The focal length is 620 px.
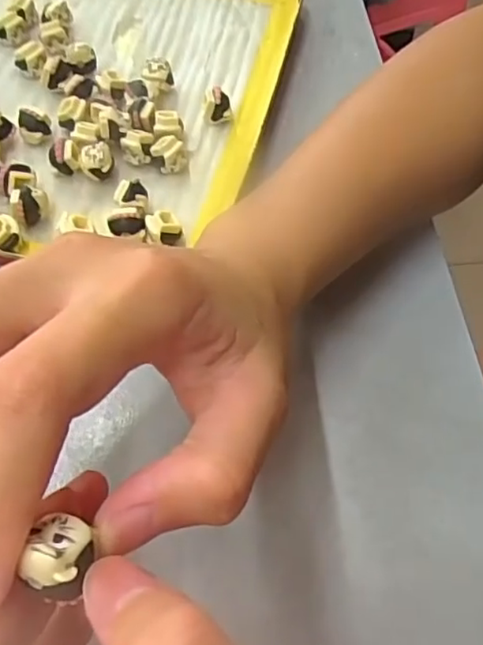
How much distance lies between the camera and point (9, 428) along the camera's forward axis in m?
0.109

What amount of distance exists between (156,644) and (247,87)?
11.65 inches

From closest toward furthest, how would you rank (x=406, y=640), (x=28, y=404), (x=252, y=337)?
(x=28, y=404), (x=252, y=337), (x=406, y=640)

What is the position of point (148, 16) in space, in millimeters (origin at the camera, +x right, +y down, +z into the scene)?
(-53, -175, 369)

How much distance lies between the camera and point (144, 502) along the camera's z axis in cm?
12.8

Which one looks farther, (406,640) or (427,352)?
(427,352)

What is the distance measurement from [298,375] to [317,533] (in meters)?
0.063

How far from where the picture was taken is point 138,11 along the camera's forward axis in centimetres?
37.0

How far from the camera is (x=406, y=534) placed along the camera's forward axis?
214mm

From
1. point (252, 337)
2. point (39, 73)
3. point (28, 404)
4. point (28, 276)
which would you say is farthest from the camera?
point (39, 73)

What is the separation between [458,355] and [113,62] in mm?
244

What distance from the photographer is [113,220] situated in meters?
0.273

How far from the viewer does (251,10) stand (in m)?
0.374

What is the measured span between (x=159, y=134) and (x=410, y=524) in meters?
0.211

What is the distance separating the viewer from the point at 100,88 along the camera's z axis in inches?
12.63

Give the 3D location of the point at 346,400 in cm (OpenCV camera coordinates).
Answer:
(4.2, 3.2, 24.5)

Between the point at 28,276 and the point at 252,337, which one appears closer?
the point at 28,276

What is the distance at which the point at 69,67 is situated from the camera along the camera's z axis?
0.334 meters

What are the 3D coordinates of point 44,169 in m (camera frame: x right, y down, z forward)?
(-0.094, -0.071, 0.302)

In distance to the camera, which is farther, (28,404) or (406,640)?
(406,640)

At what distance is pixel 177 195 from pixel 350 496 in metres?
0.162

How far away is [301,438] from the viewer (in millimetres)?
235

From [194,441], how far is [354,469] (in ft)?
0.349
